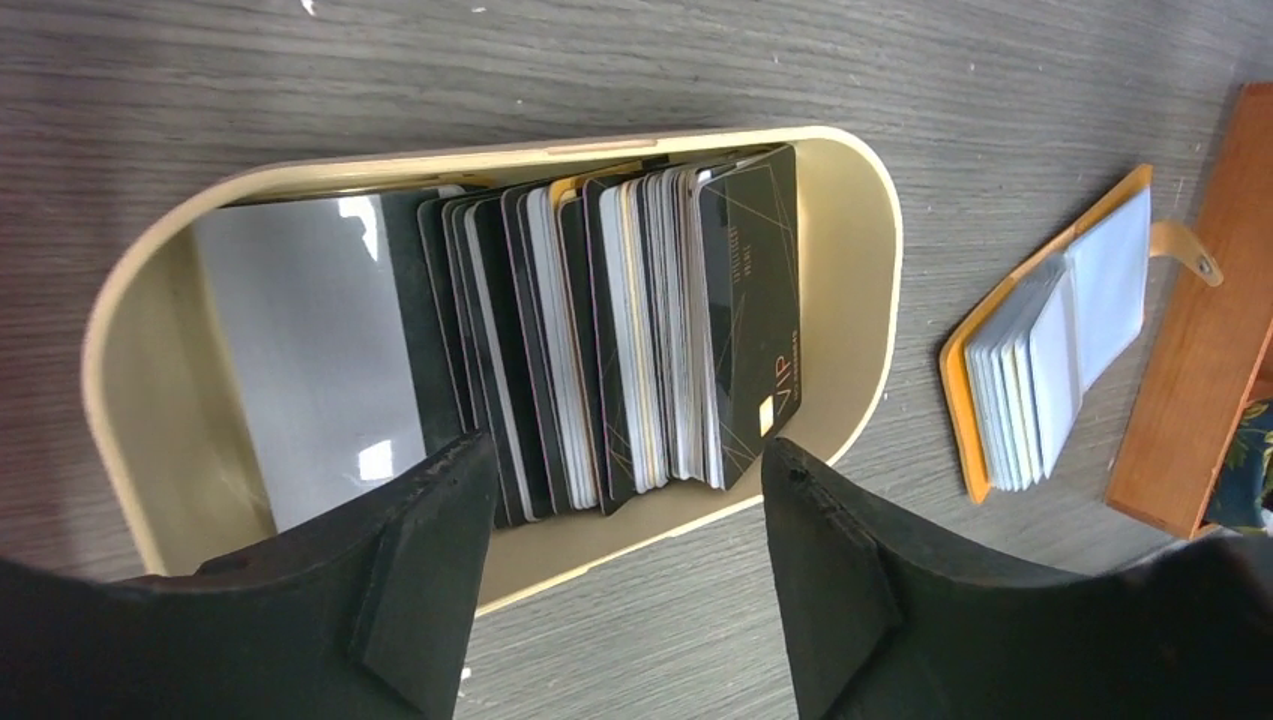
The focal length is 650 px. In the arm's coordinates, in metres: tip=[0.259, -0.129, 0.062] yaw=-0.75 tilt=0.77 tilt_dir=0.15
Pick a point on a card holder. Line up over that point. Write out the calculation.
Card holder: at (1098, 269)
Going straight down, the gripper lands at: (585, 414)
Error right in the image: about 0.281 m
Error up in the image: about 0.014 m
Image right, in the arm's axes = (cos(yaw), sin(yaw)) = (cos(-0.75), sin(-0.75)) = (0.732, -0.682)
Image up, in the arm's axes = (-sin(yaw), cos(yaw)) = (0.682, 0.732)
Move = error right * image right + error up * image up = 0.281 * (0.732, -0.682) + 0.014 * (0.682, 0.732) = (0.215, -0.181) m
Target = tip + move = (0.259, -0.129) + (0.215, -0.181) = (0.474, -0.310) m
Length of the move = sqrt(0.215^2 + (-0.181)^2) = 0.281 m
Lined up before moving (within 0.02 m)? 0.281 >= 0.02, so no
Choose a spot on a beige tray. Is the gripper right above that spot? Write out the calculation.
Beige tray: at (161, 393)
Going straight down, the gripper lands at: (585, 414)
Error right in the image: about -0.088 m
Error up in the image: about 0.018 m
Image right, in the arm's axes = (cos(yaw), sin(yaw)) = (cos(-0.75), sin(-0.75)) = (0.732, -0.682)
Image up, in the arm's axes = (-sin(yaw), cos(yaw)) = (0.682, 0.732)
Move = error right * image right + error up * image up = -0.088 * (0.732, -0.682) + 0.018 * (0.682, 0.732) = (-0.052, 0.073) m
Target = tip + move = (0.259, -0.129) + (-0.052, 0.073) = (0.207, -0.056) m
Length of the move = sqrt((-0.052)^2 + 0.073^2) = 0.090 m
Lined up (within 0.02 m)? 0.090 >= 0.02, so no
